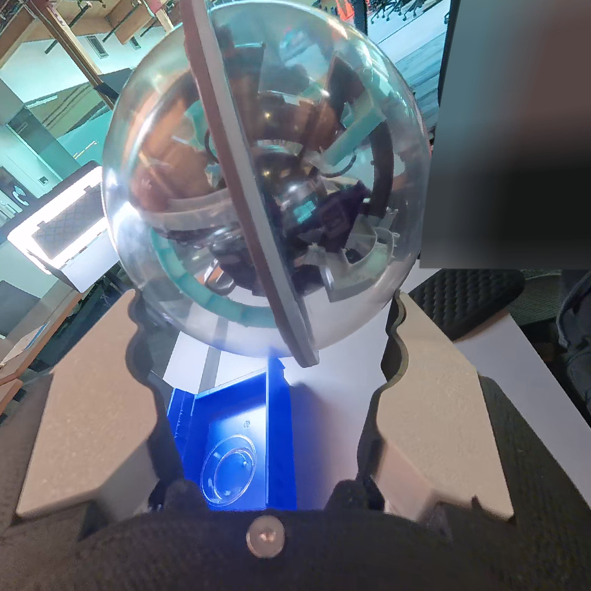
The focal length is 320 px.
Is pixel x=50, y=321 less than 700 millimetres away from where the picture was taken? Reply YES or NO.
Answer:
NO.
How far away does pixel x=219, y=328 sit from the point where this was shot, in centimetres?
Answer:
11.3 centimetres.
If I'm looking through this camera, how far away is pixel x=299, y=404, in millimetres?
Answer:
557 millimetres.
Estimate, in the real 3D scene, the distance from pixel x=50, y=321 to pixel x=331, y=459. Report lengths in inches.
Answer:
74.5 inches.
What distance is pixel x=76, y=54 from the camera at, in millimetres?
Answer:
4360 millimetres.
